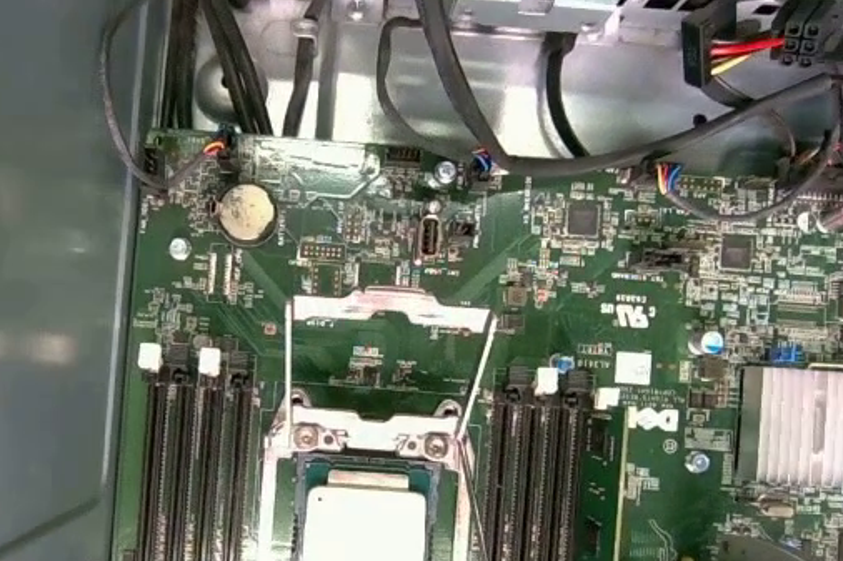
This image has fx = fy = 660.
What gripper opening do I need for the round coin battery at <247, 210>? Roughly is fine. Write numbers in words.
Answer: two centimetres
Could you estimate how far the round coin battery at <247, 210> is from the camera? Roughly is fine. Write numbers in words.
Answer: twenty-three centimetres
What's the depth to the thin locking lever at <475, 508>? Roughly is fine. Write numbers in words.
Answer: twenty-three centimetres
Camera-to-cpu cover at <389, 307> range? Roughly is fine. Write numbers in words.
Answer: twenty-four centimetres
